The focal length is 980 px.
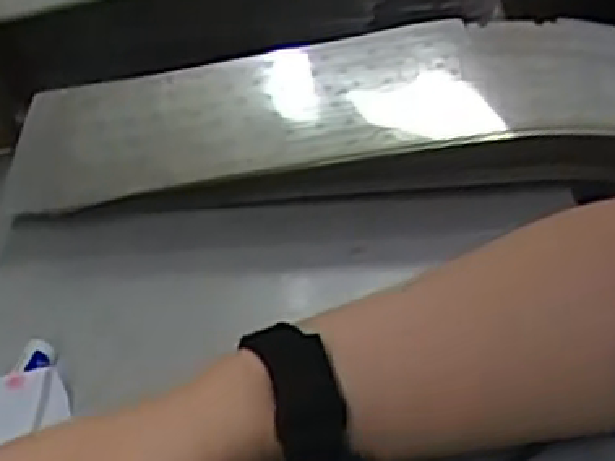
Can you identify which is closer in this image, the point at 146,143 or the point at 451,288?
the point at 451,288

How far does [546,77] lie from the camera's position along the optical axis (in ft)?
2.028

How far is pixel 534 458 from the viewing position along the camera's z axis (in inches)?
16.52

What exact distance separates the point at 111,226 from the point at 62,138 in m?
0.081

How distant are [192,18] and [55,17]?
0.106 m

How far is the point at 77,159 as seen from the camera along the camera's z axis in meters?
0.642

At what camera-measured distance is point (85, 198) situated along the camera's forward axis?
62.4 centimetres

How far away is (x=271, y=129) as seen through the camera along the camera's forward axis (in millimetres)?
615

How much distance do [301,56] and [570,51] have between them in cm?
18.4

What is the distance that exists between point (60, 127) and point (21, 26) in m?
0.144

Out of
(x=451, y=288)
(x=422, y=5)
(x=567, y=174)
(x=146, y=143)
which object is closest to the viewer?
(x=451, y=288)

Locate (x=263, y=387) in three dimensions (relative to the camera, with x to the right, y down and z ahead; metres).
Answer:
(-0.016, 0.059, 0.371)

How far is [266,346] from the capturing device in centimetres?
38.6

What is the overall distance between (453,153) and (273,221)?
4.83 inches

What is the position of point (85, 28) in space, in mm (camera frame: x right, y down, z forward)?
(-177, -161, 795)

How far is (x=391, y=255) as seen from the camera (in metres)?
0.575

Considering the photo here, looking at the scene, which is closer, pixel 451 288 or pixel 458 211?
pixel 451 288

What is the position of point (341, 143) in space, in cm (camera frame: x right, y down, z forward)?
(2.0, -5.2, 58.8)

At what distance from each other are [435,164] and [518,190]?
2.06 inches

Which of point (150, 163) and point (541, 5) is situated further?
point (541, 5)

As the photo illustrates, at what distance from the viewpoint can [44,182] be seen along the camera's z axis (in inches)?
25.16

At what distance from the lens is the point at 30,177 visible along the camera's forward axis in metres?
0.648

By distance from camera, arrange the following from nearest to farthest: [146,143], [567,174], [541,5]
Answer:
1. [567,174]
2. [146,143]
3. [541,5]
